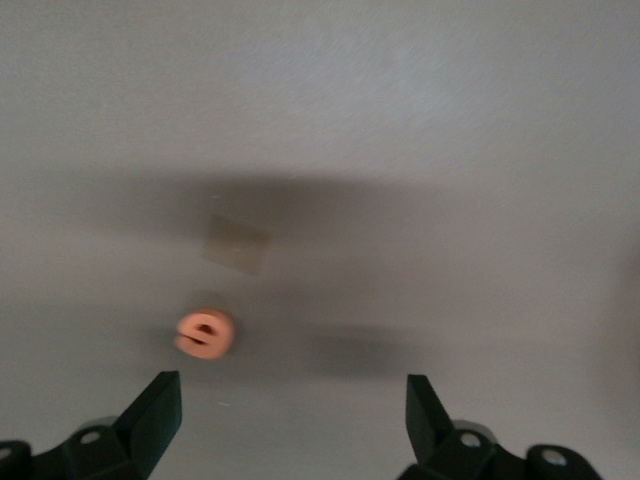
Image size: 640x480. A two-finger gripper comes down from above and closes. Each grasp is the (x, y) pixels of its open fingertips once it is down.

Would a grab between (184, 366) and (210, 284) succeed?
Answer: Yes

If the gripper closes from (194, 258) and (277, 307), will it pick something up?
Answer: No

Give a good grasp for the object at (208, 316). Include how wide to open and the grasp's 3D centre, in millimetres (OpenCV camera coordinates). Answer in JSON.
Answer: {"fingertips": [[166, 307], [248, 352]], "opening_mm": 48, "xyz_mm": [-60, 46, 202]}

